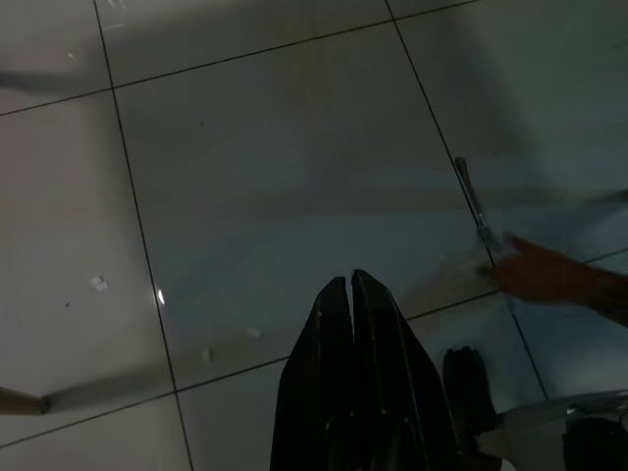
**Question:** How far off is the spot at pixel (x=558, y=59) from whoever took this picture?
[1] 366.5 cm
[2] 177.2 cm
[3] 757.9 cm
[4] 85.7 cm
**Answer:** [4] 85.7 cm

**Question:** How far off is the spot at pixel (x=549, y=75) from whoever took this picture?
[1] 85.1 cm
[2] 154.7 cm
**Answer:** [1] 85.1 cm

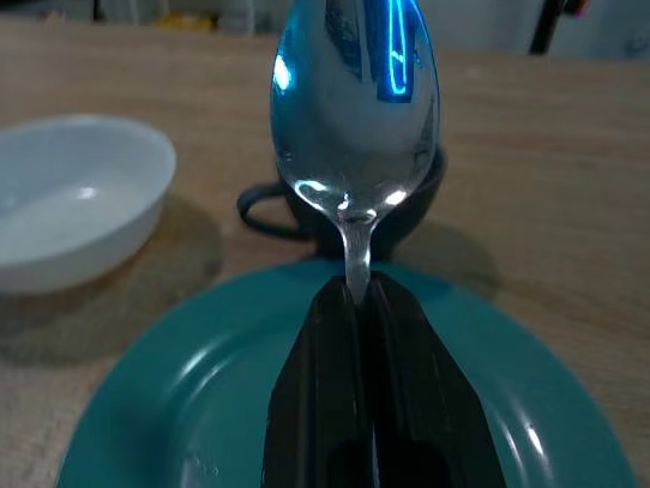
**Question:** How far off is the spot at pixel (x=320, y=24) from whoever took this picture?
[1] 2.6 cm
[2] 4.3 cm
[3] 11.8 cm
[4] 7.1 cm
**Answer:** [3] 11.8 cm

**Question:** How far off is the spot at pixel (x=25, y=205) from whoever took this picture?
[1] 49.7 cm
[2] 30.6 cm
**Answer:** [2] 30.6 cm

